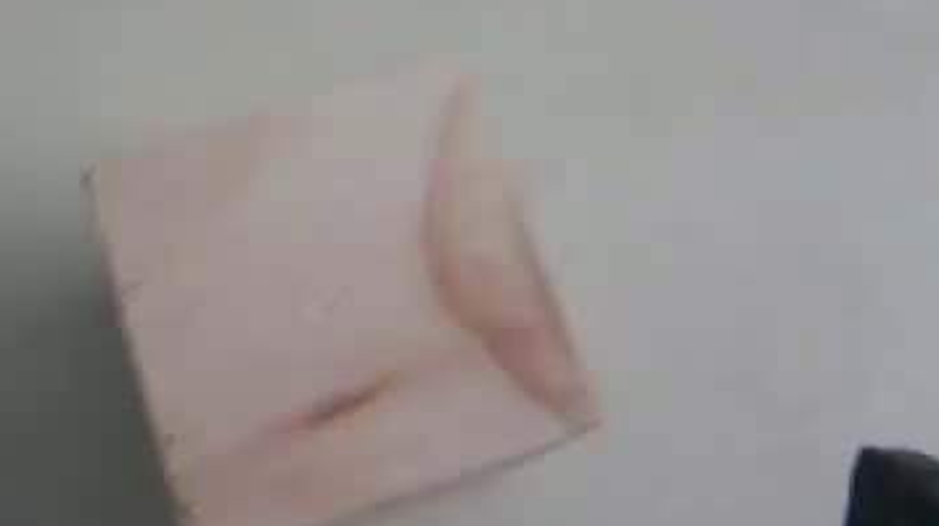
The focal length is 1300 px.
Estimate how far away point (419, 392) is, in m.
0.184
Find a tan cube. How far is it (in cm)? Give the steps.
Position in the image: (342, 315)
Opposite edges: (141, 375), (530, 229)
Size in pixels = √((530 − 141)² + (375 − 229)²) = 415 px
Actual size ≈ 6.1 cm
Distance = focal length × actual size ÷ size in pixels = 1300 × 6.1 ÷ 415 = 19.1 cm
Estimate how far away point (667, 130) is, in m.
0.264
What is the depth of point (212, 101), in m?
0.257
